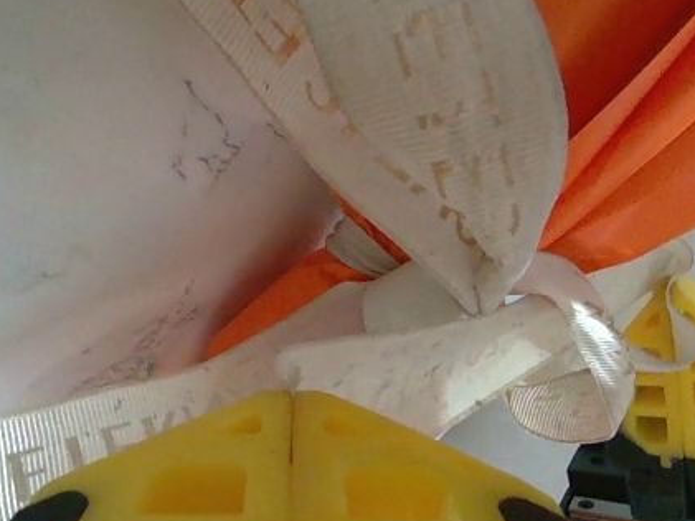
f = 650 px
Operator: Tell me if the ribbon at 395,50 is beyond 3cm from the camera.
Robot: yes
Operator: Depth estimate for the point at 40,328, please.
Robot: Roughly 12.7cm.
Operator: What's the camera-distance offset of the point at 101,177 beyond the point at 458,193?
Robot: 2.2cm behind.
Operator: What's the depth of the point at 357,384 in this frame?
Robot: 11.3cm, roughly.
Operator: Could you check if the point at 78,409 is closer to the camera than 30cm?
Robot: yes
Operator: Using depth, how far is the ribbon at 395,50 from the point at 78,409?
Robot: About 9.6cm.
